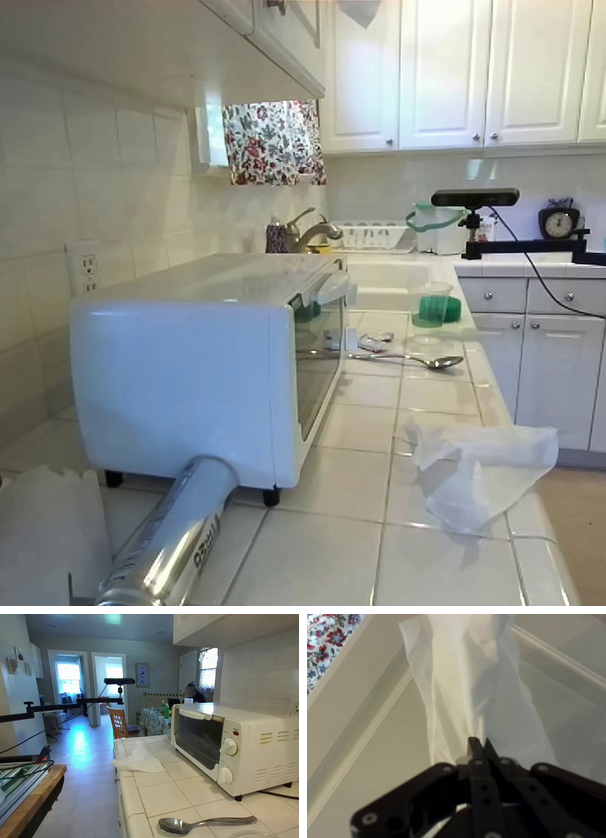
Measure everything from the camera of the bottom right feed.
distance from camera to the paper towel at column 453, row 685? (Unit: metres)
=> That's 0.172 m.
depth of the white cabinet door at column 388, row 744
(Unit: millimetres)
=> Its depth is about 251 mm.
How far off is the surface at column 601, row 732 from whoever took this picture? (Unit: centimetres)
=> Depth: 25.9 cm.
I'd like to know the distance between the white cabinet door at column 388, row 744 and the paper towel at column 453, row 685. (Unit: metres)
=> About 0.120 m, straight-line.
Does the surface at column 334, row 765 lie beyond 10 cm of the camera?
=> yes
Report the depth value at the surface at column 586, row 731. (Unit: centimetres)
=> Somewhere near 25.8 cm.
